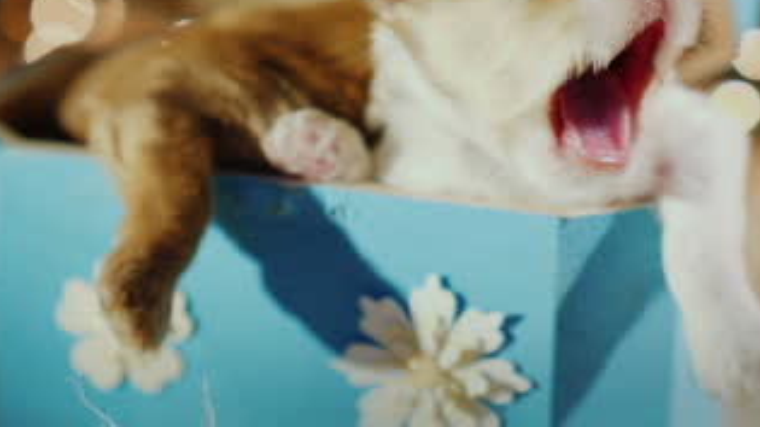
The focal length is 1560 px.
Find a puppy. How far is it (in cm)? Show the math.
Location: (452, 97)
Edges: (61, 112), (737, 131)
Span in pixels = √((737 - 61)² + (131 - 112)²) = 676 px
True span ≈ 17.0 cm
Depth = focal length × true span / span in pixels = 1560 × 17.0 / 676 = 39.2 cm
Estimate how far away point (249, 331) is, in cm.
39.0
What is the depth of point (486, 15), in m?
0.381
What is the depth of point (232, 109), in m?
0.422
